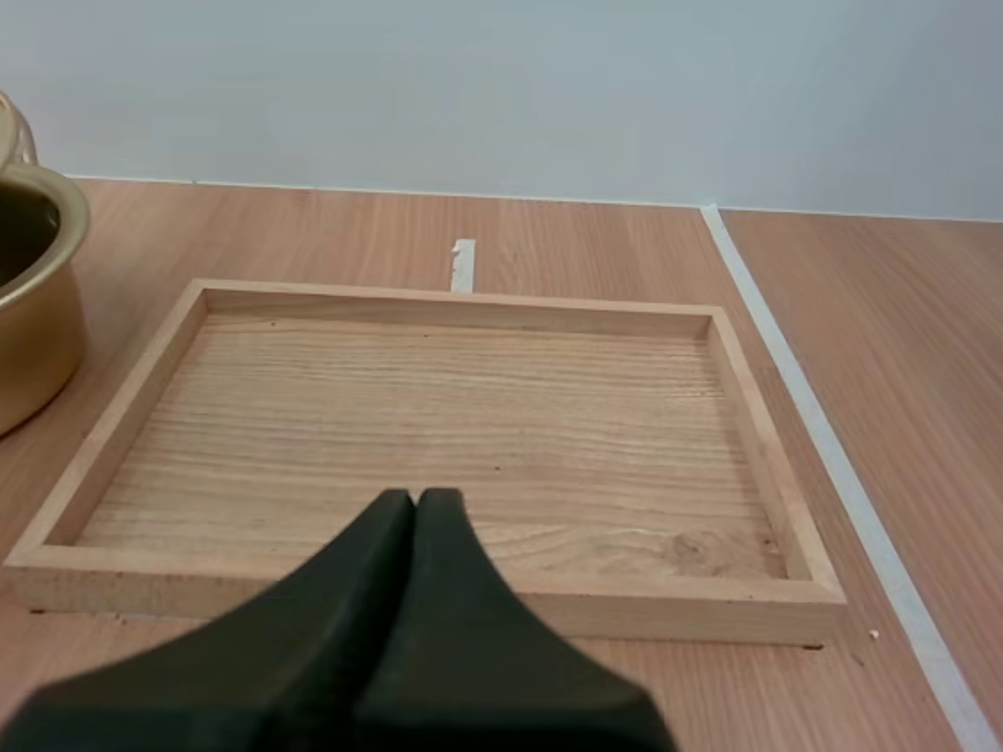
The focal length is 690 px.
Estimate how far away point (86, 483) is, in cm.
23.9
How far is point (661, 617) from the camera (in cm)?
21.6
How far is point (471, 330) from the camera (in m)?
0.34
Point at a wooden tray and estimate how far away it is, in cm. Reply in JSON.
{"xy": [606, 439], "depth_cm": 28.5}
